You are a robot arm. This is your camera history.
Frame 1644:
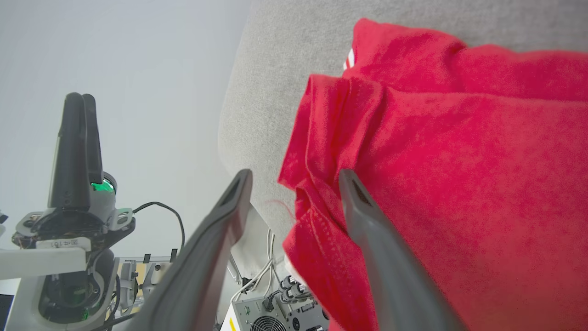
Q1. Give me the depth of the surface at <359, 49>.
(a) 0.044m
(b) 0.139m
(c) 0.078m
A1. b

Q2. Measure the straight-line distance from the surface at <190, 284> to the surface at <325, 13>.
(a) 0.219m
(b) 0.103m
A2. a

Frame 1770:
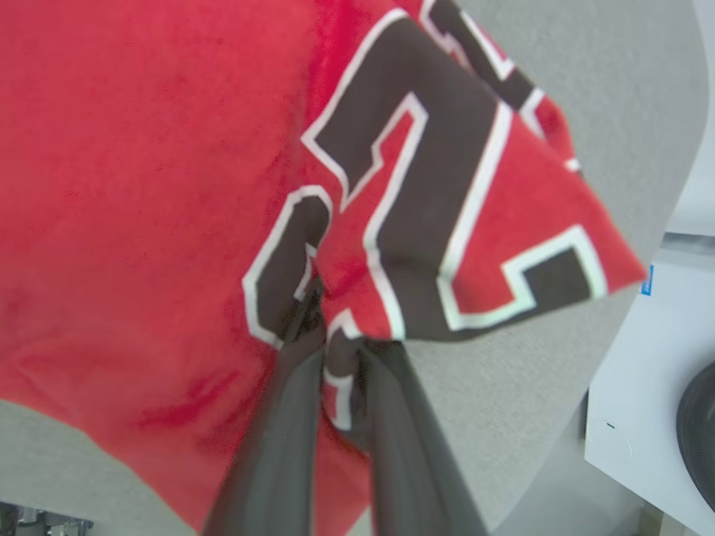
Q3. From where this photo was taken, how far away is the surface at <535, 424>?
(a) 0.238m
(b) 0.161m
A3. a

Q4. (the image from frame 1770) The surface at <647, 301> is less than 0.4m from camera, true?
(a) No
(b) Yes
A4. a

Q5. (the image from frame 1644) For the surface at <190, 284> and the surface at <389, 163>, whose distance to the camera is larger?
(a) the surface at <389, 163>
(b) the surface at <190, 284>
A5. a

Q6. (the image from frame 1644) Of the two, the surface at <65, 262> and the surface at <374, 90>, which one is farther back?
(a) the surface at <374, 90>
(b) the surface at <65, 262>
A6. b

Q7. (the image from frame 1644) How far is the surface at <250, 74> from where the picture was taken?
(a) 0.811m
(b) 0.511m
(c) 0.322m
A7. c

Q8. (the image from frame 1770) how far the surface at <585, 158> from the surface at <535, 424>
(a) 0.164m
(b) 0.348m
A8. a

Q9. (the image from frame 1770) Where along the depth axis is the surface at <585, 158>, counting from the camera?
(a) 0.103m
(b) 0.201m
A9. b

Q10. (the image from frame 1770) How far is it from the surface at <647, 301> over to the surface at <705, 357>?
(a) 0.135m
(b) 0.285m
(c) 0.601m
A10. a

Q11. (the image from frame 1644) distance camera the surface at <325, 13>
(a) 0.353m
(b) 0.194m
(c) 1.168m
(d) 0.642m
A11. b

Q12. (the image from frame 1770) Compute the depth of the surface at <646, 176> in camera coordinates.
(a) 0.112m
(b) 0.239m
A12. b

